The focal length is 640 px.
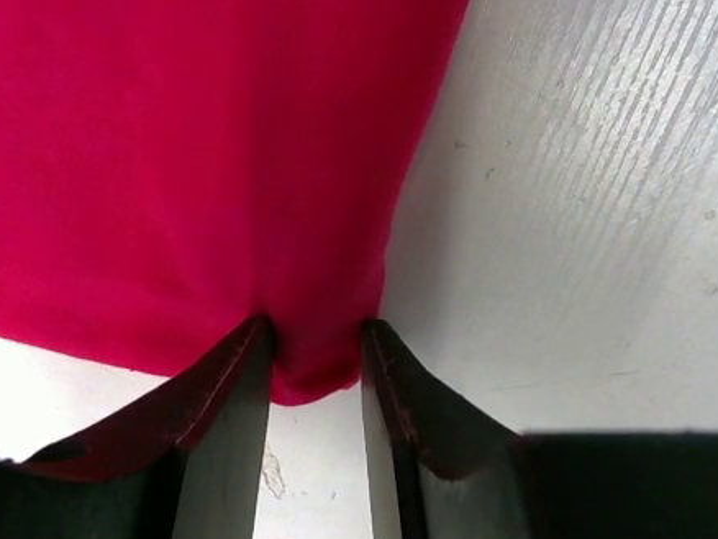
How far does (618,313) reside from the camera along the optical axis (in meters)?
0.14

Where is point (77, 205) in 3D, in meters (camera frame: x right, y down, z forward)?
(-0.065, -0.015, 0.145)

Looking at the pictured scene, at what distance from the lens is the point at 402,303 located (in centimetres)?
14.5

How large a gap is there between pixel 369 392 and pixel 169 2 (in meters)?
0.08

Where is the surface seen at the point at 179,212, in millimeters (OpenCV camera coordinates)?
(-40, -13, 141)

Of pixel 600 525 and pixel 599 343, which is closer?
pixel 600 525

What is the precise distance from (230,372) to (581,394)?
0.09 m

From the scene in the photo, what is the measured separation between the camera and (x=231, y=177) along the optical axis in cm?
13.5

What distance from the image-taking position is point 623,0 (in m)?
0.11

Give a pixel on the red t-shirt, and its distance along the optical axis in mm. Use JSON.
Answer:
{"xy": [136, 84], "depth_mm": 128}

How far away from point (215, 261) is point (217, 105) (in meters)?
0.04

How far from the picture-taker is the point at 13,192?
0.478ft

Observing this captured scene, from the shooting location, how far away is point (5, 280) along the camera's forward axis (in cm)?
15.9

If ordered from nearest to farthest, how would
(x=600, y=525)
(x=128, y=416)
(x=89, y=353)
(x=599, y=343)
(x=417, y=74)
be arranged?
(x=600, y=525), (x=128, y=416), (x=417, y=74), (x=599, y=343), (x=89, y=353)

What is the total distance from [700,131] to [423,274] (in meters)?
0.06

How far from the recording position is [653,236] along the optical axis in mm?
127

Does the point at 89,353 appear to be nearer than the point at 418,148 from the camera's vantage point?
No

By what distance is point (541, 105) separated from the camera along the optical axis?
0.386 feet
